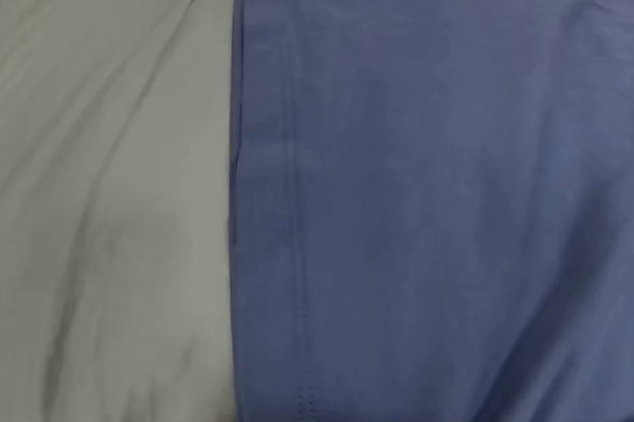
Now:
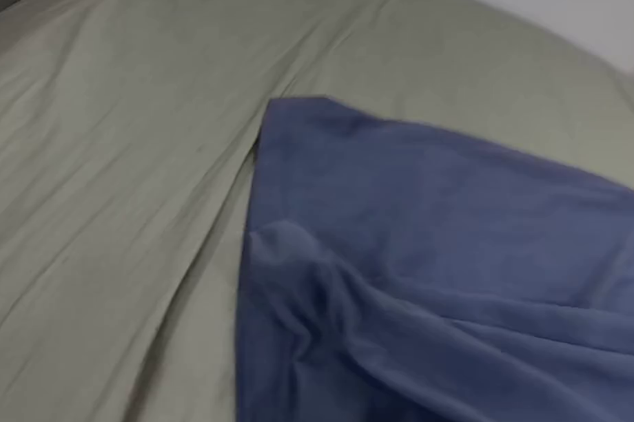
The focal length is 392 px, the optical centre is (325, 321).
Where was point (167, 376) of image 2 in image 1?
[201, 16]
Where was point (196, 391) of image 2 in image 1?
[229, 17]
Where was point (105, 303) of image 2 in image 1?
[137, 0]
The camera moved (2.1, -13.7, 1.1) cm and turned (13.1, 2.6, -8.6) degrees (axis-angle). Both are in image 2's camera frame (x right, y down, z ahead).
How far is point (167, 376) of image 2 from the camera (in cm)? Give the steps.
In image 1: (201, 16)
Lens distortion: too large to triangulate
Estimated depth ≈ 15.6 cm
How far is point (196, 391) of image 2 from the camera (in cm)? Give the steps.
In image 1: (229, 17)
Lens distortion: too large to triangulate
Estimated depth ≈ 15.5 cm
